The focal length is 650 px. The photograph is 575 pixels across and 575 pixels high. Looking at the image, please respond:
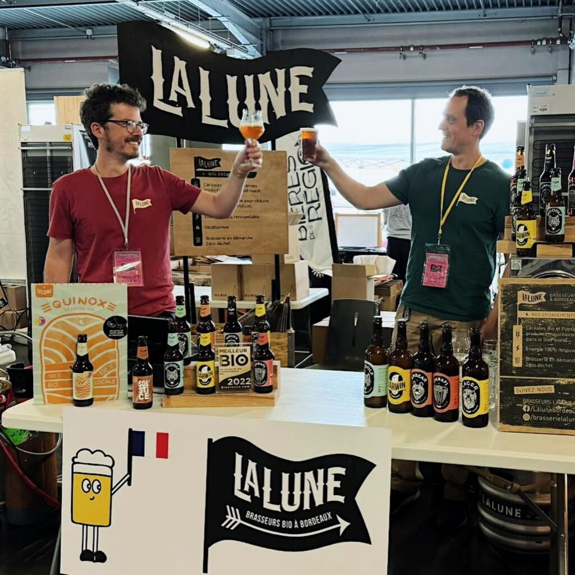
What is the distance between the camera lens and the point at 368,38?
8672mm

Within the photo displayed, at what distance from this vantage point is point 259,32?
8.56m

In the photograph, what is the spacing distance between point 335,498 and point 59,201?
1443 millimetres

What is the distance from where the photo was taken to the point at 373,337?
5.77 feet

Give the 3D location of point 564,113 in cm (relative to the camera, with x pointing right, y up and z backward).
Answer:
(181, 114, -422)

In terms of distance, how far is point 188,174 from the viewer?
9.44 feet

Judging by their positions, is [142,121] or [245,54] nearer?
[142,121]

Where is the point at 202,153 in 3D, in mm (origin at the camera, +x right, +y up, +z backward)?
(-379, 597, -2881)

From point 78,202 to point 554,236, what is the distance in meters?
1.59

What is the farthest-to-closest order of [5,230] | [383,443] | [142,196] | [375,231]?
1. [375,231]
2. [5,230]
3. [142,196]
4. [383,443]

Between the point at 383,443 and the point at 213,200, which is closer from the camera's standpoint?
the point at 383,443

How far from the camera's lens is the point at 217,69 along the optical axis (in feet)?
8.85

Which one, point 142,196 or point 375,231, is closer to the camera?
point 142,196

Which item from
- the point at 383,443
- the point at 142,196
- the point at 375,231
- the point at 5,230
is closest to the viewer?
the point at 383,443

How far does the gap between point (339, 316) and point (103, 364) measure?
2077mm

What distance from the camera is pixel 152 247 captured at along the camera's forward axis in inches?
93.8

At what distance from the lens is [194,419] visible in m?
1.67

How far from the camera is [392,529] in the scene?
2.75 m

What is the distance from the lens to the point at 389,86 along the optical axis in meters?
8.92

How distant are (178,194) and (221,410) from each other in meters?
1.01

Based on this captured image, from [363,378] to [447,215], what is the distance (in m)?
0.87

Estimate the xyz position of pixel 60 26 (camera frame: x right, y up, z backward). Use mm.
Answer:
(-3264, 3757, -9312)

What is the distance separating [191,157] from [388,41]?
6586 mm
